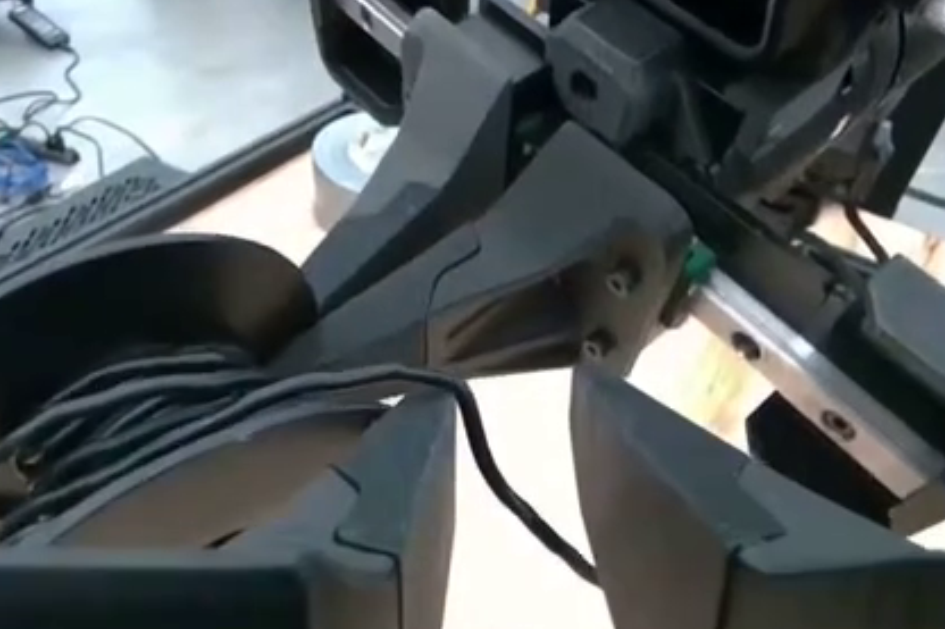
Operator: to reach the round black spool at 169,291 do the jaws go right? Answer yes or no.
Robot: no
Operator: Forward gap along the approach axis between gripper tips and the round black spool at 169,291? (Unit: centimeters) Round it.
Robot: 1
Operator: Would the jaws have to travel up or down in the wrist-cam image to be aimed directly at the round black spool at 169,291?
Robot: up
